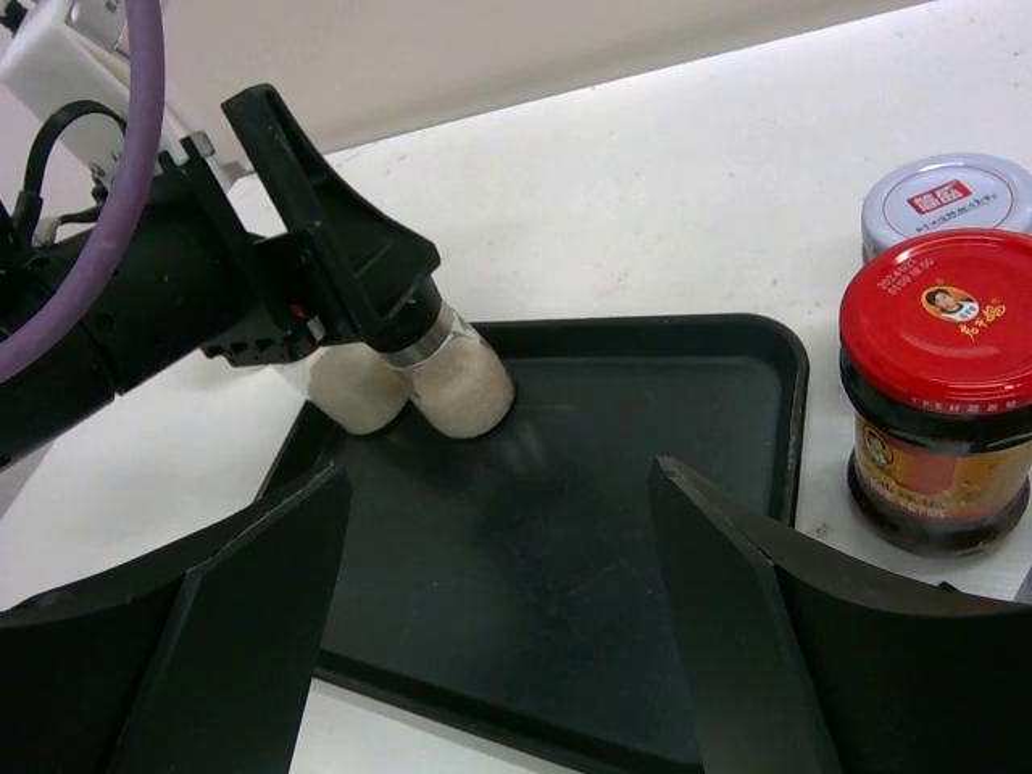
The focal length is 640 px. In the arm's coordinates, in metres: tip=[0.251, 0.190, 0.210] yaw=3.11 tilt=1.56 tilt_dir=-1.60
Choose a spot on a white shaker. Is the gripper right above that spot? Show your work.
White shaker: pixel (349, 394)
Where the gripper would land: (689, 679)
Gap right in the picture ≈ -0.181 m
Gap up in the picture ≈ 0.189 m
Picture right, in the arm's axes = (cos(yaw), sin(yaw)) = (cos(3.11), sin(3.11)) = (-1.000, 0.032)
Picture up, in the arm's axes = (-sin(yaw), cos(yaw)) = (-0.032, -1.000)
Move = gap right × picture right + gap up × picture up = -0.181 × (-1.000, 0.032) + 0.189 × (-0.032, -1.000) = (0.175, -0.195) m
Goal = tip + move = (0.251, 0.190) + (0.175, -0.195) = (0.426, -0.005) m
Length of the move = √(0.175² + (-0.195)²) = 0.262 m
Lined up (within 0.02 m)? 0.262 ≥ 0.02, so no
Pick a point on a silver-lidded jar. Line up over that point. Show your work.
Silver-lidded jar: pixel (947, 202)
Where the gripper would land: (689, 679)
Gap right in the picture ≈ 0.155 m
Gap up in the picture ≈ 0.140 m
Picture right, in the arm's axes = (cos(yaw), sin(yaw)) = (cos(3.11), sin(3.11)) = (-1.000, 0.032)
Picture up, in the arm's axes = (-sin(yaw), cos(yaw)) = (-0.032, -1.000)
Move = gap right × picture right + gap up × picture up = 0.155 × (-1.000, 0.032) + 0.140 × (-0.032, -1.000) = (-0.159, -0.135) m
Goal = tip + move = (0.251, 0.190) + (-0.159, -0.135) = (0.092, 0.055) m
Length of the move = √((-0.159)² + (-0.135)²) = 0.209 m
Already lined up (within 0.02 m)? 0.209 ≥ 0.02, so no
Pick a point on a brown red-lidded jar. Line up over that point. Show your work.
Brown red-lidded jar: pixel (931, 403)
Where the gripper would land: (689, 679)
Gap right in the picture ≈ 0.106 m
Gap up in the picture ≈ 0.030 m
Picture right, in the arm's axes = (cos(yaw), sin(yaw)) = (cos(3.11), sin(3.11)) = (-1.000, 0.032)
Picture up, in the arm's axes = (-sin(yaw), cos(yaw)) = (-0.032, -1.000)
Move = gap right × picture right + gap up × picture up = 0.106 × (-1.000, 0.032) + 0.030 × (-0.032, -1.000) = (-0.107, -0.027) m
Goal = tip + move = (0.251, 0.190) + (-0.107, -0.027) = (0.144, 0.163) m
Length of the move = √((-0.107)² + (-0.027)²) = 0.110 m
Already lined up (within 0.02 m)? 0.110 ≥ 0.02, so no
